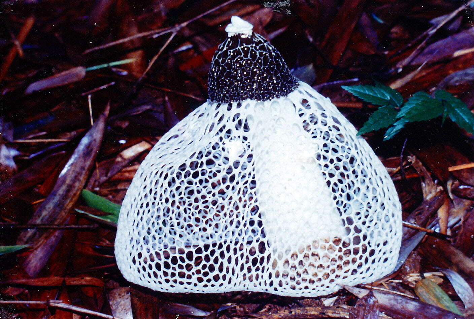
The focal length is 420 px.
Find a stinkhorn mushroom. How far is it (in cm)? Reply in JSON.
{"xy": [260, 190], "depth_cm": 19.6}
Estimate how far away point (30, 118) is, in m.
0.280
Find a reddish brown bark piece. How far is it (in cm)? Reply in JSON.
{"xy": [62, 198], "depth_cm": 25.2}
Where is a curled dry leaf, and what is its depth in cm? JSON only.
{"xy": [58, 80], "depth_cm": 28.2}
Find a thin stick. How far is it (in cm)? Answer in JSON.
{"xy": [154, 60], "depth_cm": 28.5}
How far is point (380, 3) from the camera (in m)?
0.280
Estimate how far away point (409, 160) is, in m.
0.247
